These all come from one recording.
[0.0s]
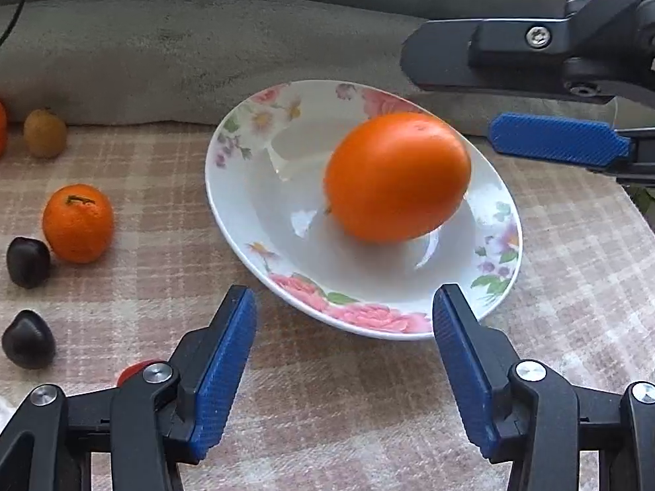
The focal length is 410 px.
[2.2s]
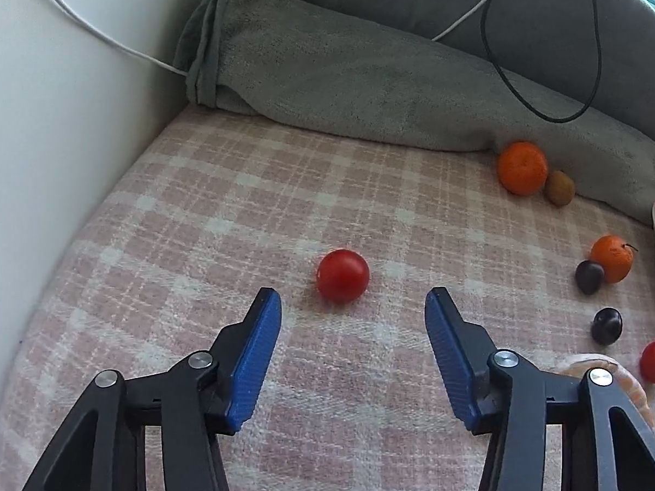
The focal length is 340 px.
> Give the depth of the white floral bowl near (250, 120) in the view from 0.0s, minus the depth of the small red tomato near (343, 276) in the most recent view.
7.5 centimeters
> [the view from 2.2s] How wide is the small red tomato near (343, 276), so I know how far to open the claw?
2.5 centimeters
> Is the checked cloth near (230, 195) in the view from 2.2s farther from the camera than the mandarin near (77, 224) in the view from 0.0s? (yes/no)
Yes
